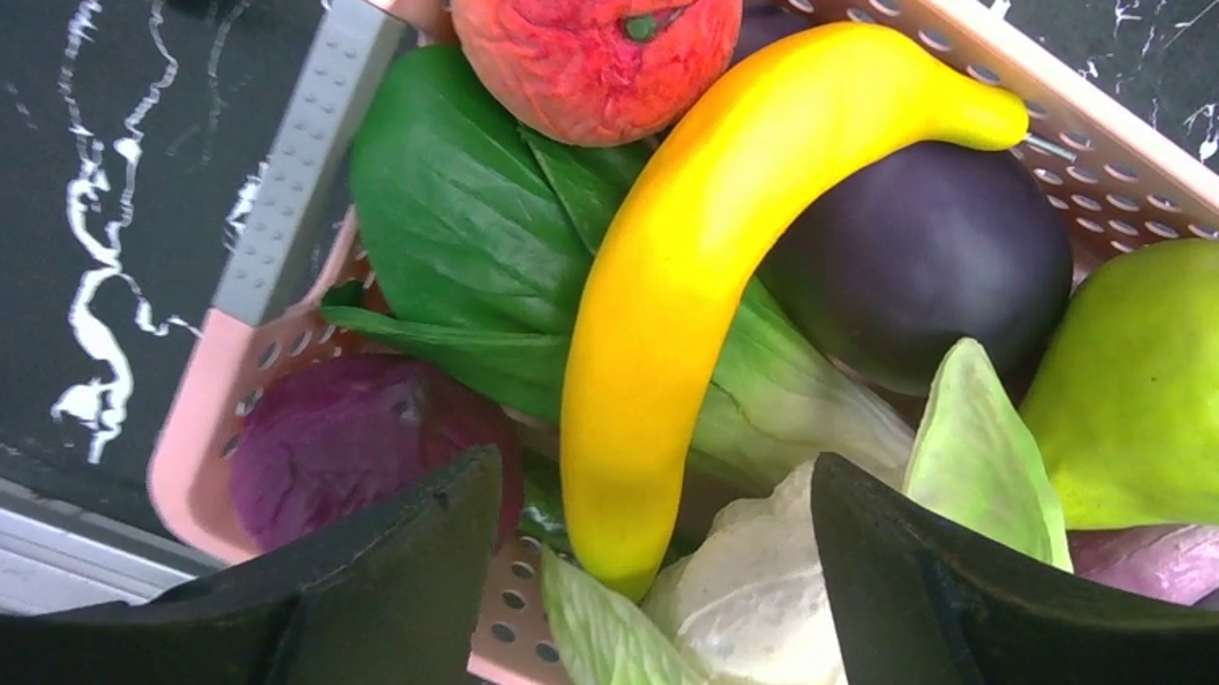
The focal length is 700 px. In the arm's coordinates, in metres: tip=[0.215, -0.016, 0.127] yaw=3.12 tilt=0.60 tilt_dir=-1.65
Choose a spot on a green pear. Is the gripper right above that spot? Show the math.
Green pear: pixel (1197, 384)
Spot straight below the gripper: (651, 450)
Gap right in the image ~ 0.121 m
Gap up in the image ~ 0.017 m
Image right, in the arm's axes = (cos(yaw), sin(yaw)) = (cos(3.12), sin(3.12)) = (-1.000, 0.022)
Image up, in the arm's axes = (-sin(yaw), cos(yaw)) = (-0.022, -1.000)
Move = gap right * image right + gap up * image up = 0.121 * (-1.000, 0.022) + 0.017 * (-0.022, -1.000) = (-0.121, -0.014) m
Target = tip + move = (0.215, -0.016) + (-0.121, -0.014) = (0.094, -0.030) m
Length of the move = sqrt((-0.121)**2 + (-0.014)**2) = 0.122 m
Lined up (within 0.02 m)? 0.122 >= 0.02, so no
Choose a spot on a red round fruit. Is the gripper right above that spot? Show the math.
Red round fruit: pixel (597, 54)
Spot straight below the gripper: (651, 450)
Gap right in the image ~ -0.010 m
Gap up in the image ~ 0.083 m
Image right, in the arm's axes = (cos(yaw), sin(yaw)) = (cos(3.12), sin(3.12)) = (-1.000, 0.022)
Image up, in the arm's axes = (-sin(yaw), cos(yaw)) = (-0.022, -1.000)
Move = gap right * image right + gap up * image up = -0.010 * (-1.000, 0.022) + 0.083 * (-0.022, -1.000) = (0.008, -0.083) m
Target = tip + move = (0.215, -0.016) + (0.008, -0.083) = (0.223, -0.099) m
Length of the move = sqrt(0.008**2 + (-0.083)**2) = 0.083 m
Lined up (within 0.02 m)? 0.083 >= 0.02, so no
